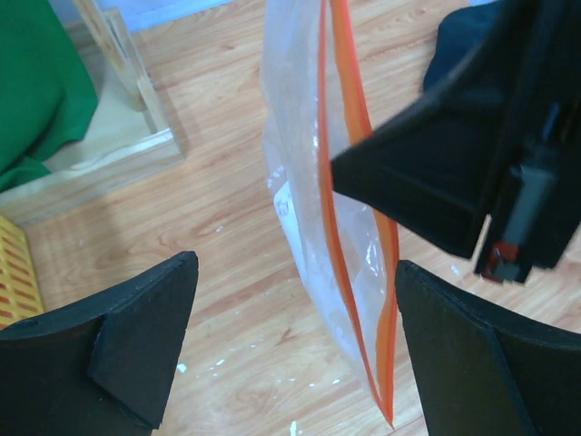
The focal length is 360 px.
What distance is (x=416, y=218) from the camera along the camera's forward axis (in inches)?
6.07

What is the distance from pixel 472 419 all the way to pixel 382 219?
0.10m

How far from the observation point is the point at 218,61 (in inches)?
20.62

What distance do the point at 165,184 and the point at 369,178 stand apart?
35.3 centimetres

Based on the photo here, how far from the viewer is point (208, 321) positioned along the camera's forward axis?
15.51 inches

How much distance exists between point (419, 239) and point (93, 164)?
1.287ft

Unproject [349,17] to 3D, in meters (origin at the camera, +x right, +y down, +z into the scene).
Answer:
(0.022, -0.083, 0.144)

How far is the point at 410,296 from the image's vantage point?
0.13m

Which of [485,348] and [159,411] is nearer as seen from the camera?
[485,348]

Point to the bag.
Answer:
(295, 136)

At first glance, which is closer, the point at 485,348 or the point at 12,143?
the point at 485,348

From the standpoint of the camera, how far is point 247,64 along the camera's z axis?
523mm

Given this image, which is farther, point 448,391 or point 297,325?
point 297,325

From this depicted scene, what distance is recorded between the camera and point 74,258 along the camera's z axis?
0.41m

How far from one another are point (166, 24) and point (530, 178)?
0.60 m

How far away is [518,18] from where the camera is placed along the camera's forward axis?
3.65 inches

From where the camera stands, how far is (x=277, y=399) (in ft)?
1.21

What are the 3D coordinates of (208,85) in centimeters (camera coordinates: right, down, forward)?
(-12.6, -19.5, 50.8)
